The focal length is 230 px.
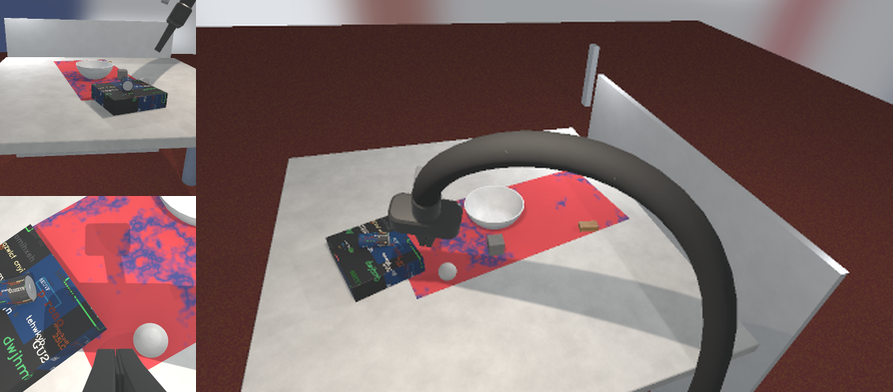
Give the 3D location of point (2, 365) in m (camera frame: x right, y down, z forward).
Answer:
(-0.110, 0.082, 0.261)

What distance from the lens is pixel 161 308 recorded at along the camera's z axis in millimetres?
297

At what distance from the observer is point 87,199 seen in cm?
38.0

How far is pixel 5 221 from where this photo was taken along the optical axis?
0.396 m

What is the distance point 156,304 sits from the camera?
300 millimetres

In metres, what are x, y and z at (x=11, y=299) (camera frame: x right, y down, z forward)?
(-0.098, 0.006, 0.258)

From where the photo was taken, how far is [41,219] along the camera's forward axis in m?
0.383

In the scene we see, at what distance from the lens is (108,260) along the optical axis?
33.4 centimetres

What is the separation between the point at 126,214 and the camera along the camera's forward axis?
356 mm

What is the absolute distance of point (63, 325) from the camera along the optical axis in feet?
0.865

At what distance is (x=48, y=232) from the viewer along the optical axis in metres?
0.371

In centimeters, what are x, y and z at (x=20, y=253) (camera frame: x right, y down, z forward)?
(-10.6, -5.5, 30.9)
